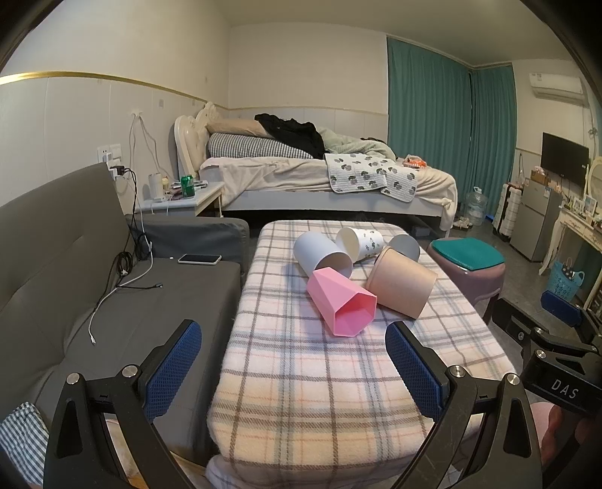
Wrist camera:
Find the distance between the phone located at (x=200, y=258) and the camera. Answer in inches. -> 33.4in.
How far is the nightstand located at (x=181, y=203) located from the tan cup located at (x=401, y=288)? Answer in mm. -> 1032mm.
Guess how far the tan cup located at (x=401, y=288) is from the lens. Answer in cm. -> 28.7cm.
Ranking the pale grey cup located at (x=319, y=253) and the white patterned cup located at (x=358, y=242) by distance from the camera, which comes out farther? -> The white patterned cup.
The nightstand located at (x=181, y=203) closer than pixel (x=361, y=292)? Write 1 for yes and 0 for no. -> 0
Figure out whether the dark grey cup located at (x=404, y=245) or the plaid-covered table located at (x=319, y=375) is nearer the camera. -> The plaid-covered table.
